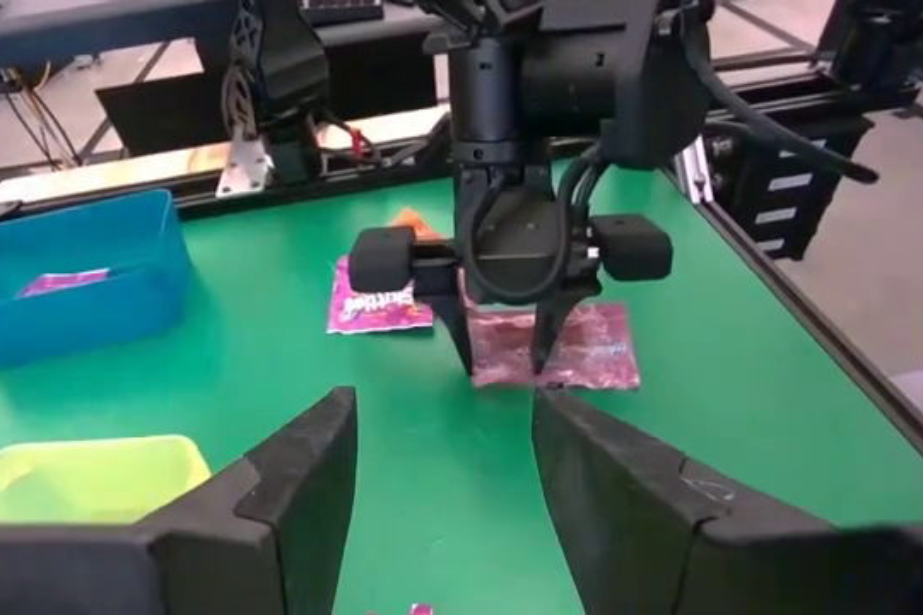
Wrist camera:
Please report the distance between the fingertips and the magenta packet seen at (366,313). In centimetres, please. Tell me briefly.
32.2 cm from the fingertips.
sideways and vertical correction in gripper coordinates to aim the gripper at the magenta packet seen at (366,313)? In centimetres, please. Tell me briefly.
You'd move 3.4 cm left and 9.1 cm down.
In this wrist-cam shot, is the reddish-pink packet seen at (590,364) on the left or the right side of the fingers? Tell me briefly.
Should be right.
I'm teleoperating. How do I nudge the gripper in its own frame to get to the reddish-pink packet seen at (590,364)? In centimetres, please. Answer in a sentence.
It's 11.9 cm right, 10.3 cm down and 23.8 cm forward in the gripper's frame.
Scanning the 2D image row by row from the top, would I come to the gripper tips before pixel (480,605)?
Yes.
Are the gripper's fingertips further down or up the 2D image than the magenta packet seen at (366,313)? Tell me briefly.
The gripper's fingertips are further down in the 2D image.
